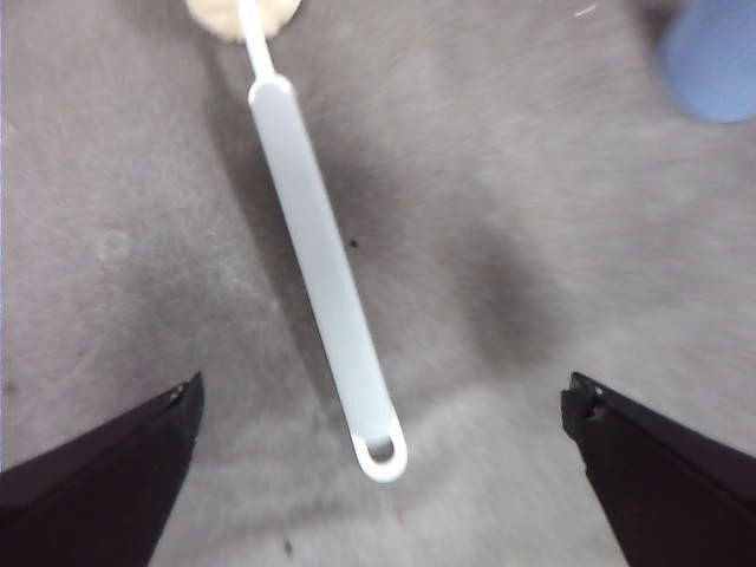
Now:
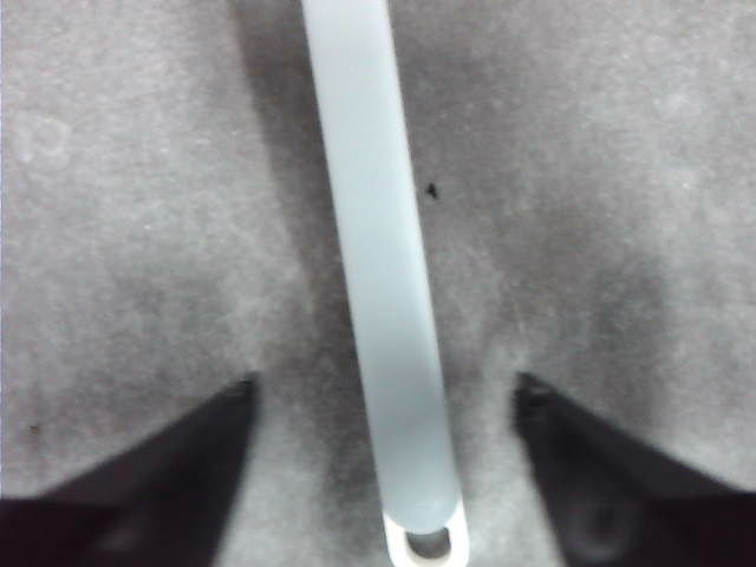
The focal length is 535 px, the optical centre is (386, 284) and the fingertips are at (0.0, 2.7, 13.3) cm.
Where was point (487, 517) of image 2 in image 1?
[416, 432]
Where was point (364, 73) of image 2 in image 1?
[306, 184]
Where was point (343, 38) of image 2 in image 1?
[289, 164]
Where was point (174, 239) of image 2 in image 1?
[200, 292]
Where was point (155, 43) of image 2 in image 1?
[175, 179]
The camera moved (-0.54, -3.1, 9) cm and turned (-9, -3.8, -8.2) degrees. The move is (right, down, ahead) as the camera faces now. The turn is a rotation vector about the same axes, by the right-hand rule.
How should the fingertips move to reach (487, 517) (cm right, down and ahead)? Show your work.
Match in image 1: (416, 432)
Lens distortion: small
With the camera's turn undone = (416, 432) rotated by (9, 3.8, 8.2) degrees = (435, 350)
Disparity in y = 350 - 517 = -167 px
Pixels from centre = 350 - 284 = 66 px
Depth = (focal length * move down - pixels from centre * move ahead) / disparity = (535 * (-3.1) - 66 * 9) / (-167) = (-1658.5 - 594) / (-167) = -2252.5 / (-167) = 13.5 cm
Right of the camera = (x - centre x) * depth / focal length = (487 - 386) * 13.5 / 535 = 2.5 cm
Down from the camera = (y - centre y) * depth / focal length = (517 - 284) * 13.5 / 535 = 5.9 cm
From the fingertips = (right, down, depth) - fingertips = (2.5, 5.9, 13.5) - (0.0, 2.7, 13.3) = (2.5, 3.2, 0.2) cm
Between the fingers? no
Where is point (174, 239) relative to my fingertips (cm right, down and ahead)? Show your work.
Match in image 1: (200, 292)
Lens distortion: small
With the camera's turn undone = (200, 292) rotated by (9, 3.8, 8.2) degrees = (243, 184)
Disparity in x = 243 - 174 = 69 px
Pixels from centre = 243 - 386 = -143 px
Depth = (focal length * move right - pixels from centre * move ahead) / disparity = (535 * (-0.54) - (-143) * 9) / 69 = (-288.9 - (-1287)) / 69 = 998.1 / 69 = 14.5 cm
Right of the camera = (x - centre x) * depth / focal length = (174 - 386) * 14.5 / 535 = -5.7 cm
Down from the camera = (y - centre y) * depth / focal length = (239 - 284) * 14.5 / 535 = -1.2 cm
From the fingertips = (right, down, depth) - fingertips = (-5.7, -1.2, 14.5) - (0.0, 2.7, 13.3) = (-5.7, -3.9, 1.2) cm
Between the fingers? no
